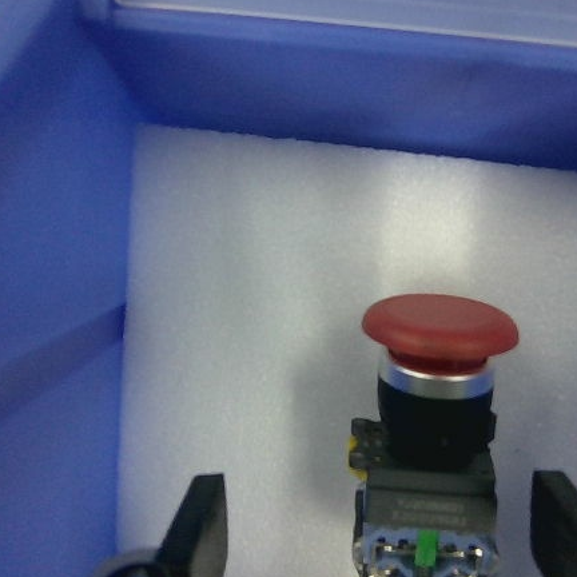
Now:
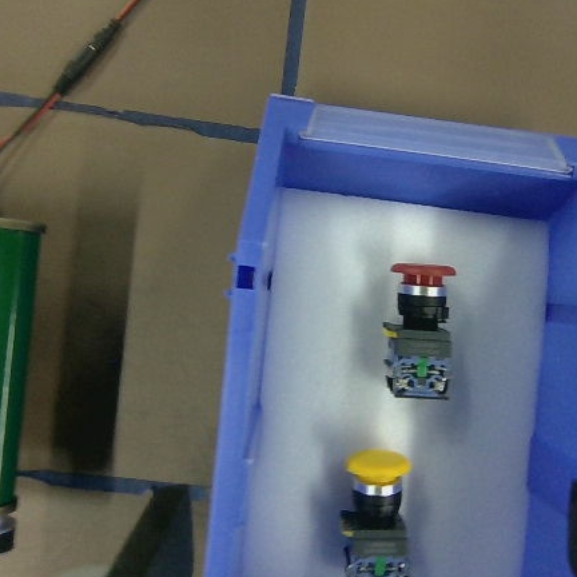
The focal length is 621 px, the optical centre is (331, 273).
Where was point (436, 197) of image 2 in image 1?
[481, 138]
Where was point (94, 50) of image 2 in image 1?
out of view
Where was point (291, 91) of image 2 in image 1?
out of view
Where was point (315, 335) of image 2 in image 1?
[218, 436]
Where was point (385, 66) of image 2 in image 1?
out of view
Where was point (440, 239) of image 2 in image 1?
[489, 236]
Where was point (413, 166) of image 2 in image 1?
[415, 68]
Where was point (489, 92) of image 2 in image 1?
out of view
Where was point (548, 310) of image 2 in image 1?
out of view
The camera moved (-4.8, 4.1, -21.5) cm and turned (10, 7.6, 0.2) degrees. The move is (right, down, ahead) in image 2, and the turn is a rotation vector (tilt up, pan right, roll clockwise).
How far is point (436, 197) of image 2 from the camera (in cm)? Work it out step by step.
Match in image 1: (481, 138)
Lens distortion: small
Corrected for the turn = (481, 138) rotated by (-10, -7.6, -0.2) degrees = (393, 250)
Disparity in y = 250 - 197 = 53 px
Pixels from centre = 250 - 273 = -23 px
Depth = (focal length * move down - pixels from centre * move ahead) / disparity = (621 * 4.1 - (-23) * (-21.5)) / 53 = (2546.1 - 494.5) / 53 = 2051.6 / 53 = 38.7 cm
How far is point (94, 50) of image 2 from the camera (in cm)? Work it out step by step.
Match in image 1: out of view, so can't triangulate
Depth ≈ 40.5 cm
